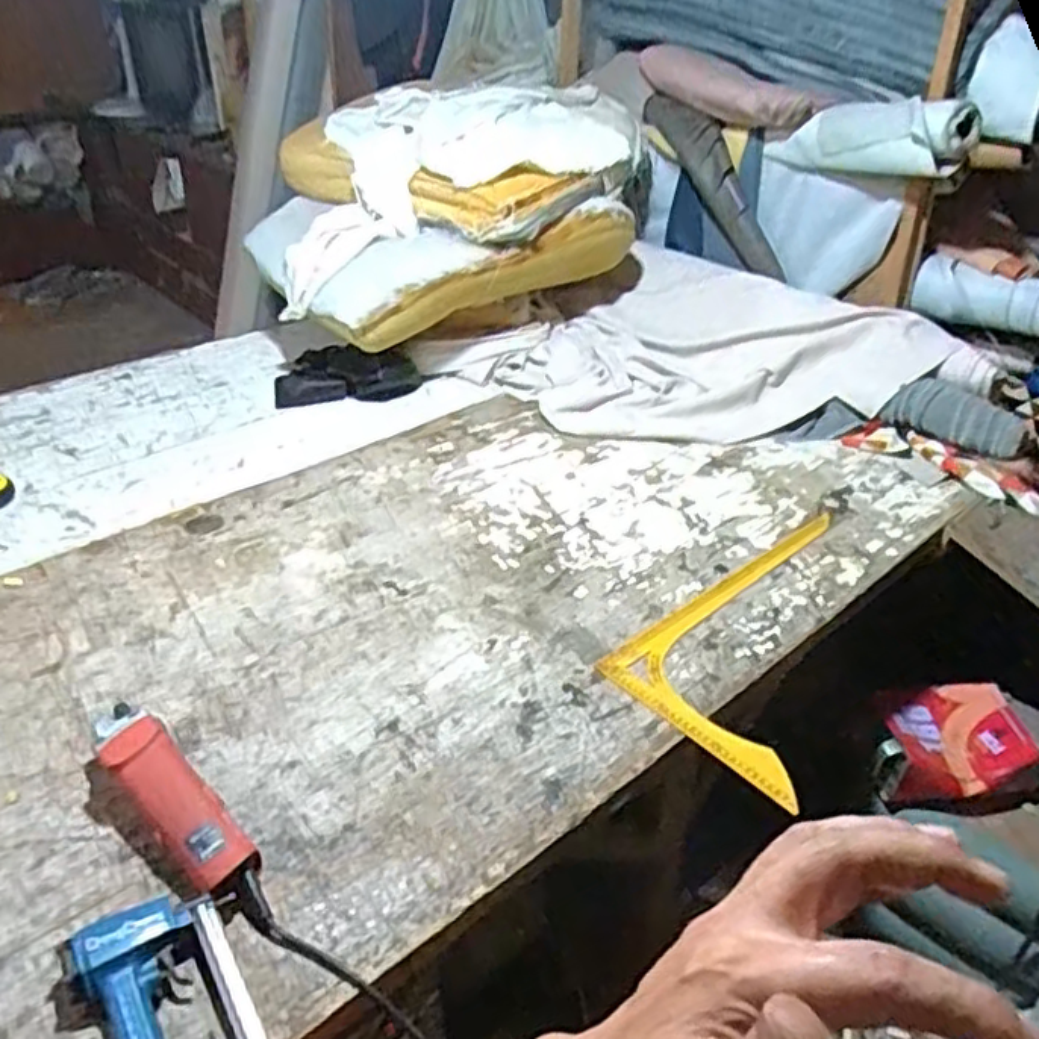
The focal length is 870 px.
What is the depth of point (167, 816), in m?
0.82
